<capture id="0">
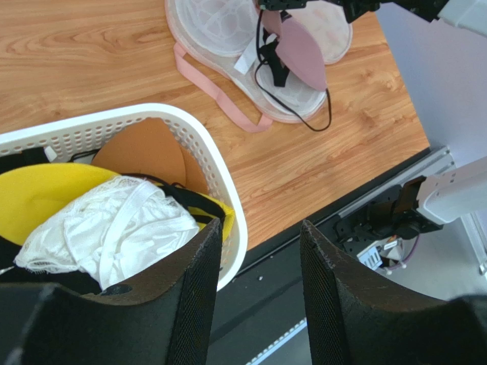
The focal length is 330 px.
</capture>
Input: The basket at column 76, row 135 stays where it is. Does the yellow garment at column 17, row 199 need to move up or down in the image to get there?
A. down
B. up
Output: B
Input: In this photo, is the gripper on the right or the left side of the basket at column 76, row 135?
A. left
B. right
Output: B
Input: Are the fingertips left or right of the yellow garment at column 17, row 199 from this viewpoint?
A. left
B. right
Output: B
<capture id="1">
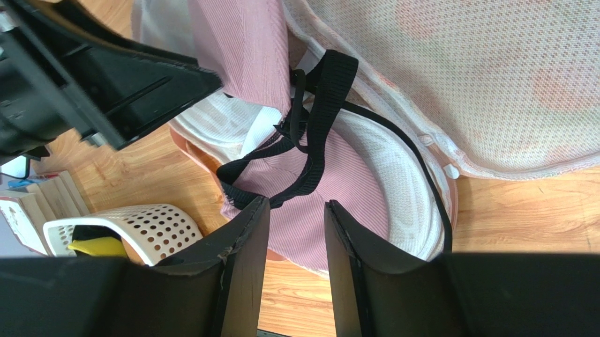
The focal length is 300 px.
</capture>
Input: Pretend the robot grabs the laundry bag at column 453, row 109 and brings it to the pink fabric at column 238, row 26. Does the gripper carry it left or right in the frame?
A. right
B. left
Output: B
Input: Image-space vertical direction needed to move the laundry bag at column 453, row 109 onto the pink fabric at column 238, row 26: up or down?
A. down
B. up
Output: B
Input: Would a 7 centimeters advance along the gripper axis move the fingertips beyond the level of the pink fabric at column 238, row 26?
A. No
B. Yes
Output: A
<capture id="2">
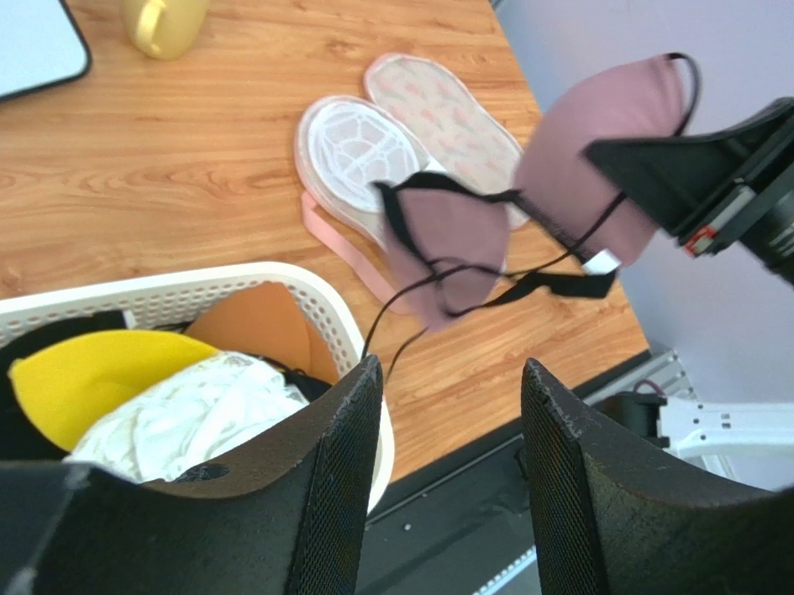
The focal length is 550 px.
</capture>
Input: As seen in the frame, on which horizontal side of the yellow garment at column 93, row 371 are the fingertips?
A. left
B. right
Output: B
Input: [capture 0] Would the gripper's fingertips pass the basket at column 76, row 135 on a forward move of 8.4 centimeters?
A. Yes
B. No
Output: B
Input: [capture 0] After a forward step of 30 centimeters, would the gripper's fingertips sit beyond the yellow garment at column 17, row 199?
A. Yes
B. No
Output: A
